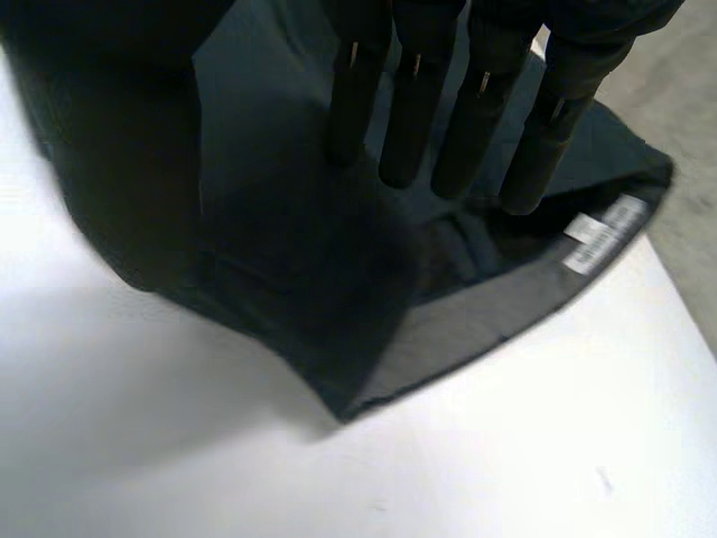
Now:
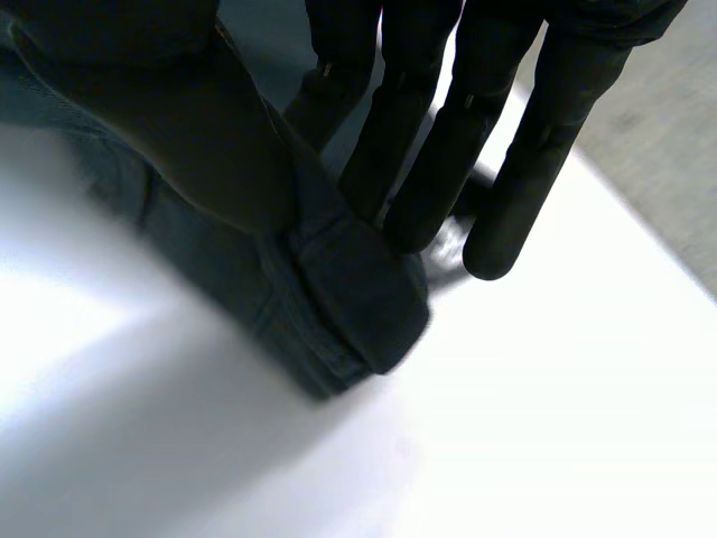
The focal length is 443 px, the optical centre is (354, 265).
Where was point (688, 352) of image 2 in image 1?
[698, 462]
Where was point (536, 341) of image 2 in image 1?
[518, 382]
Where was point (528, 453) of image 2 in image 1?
[465, 488]
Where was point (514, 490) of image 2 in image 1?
[434, 518]
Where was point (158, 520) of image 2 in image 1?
[36, 391]
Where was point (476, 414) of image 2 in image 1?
[421, 426]
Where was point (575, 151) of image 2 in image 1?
hidden
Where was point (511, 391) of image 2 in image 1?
[470, 420]
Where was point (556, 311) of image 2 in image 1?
[553, 362]
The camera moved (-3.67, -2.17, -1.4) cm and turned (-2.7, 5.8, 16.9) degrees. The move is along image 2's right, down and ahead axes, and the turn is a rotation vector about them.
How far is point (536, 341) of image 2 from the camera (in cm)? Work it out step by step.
Same point in image 1: (518, 382)
Lens distortion: small
With the camera's turn undone = (518, 382) rotated by (2.7, -5.8, -16.9) degrees = (491, 313)
Disparity in x = 491 − 536 = -45 px
Pixels from centre = 491 − 354 = 137 px
Depth = (focal length × move right − pixels from centre × move ahead) ÷ disparity = (443 × (-3.67) − 137 × (-1.4)) ÷ (-45) = (-1625.81 − (-191.8)) ÷ (-45) = -1434.01 ÷ (-45) = 31.9 cm
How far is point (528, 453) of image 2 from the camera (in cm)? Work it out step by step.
Same point in image 1: (465, 488)
Lens distortion: small
With the camera's turn undone = (465, 488) rotated by (2.7, -5.8, -16.9) degrees = (471, 424)
Disparity in x = 471 − 528 = -57 px
Pixels from centre = 471 − 354 = 117 px
Depth = (focal length × move right − pixels from centre × move ahead) ÷ disparity = (443 × (-3.67) − 117 × (-1.4)) ÷ (-57) = (-1625.81 − (-163.8)) ÷ (-57) = -1462.01 ÷ (-57) = 25.6 cm
